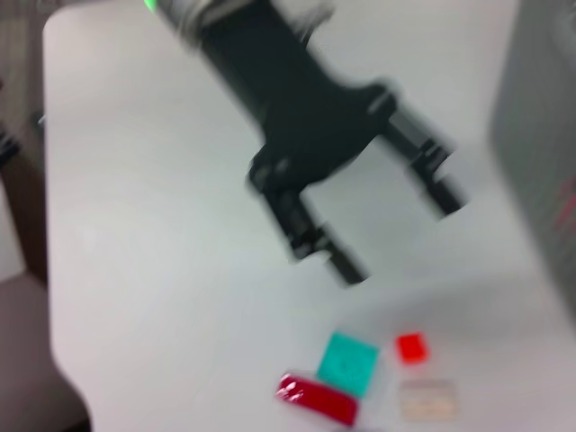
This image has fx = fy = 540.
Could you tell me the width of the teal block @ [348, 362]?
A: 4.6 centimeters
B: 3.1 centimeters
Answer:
B
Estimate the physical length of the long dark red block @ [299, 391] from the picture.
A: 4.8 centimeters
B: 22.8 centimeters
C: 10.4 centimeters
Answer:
A
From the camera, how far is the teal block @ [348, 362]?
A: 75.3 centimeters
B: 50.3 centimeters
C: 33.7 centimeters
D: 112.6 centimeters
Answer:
C
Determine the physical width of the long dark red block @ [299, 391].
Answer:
1.5 centimeters
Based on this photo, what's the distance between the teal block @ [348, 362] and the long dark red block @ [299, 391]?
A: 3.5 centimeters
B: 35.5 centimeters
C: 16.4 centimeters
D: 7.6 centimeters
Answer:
A
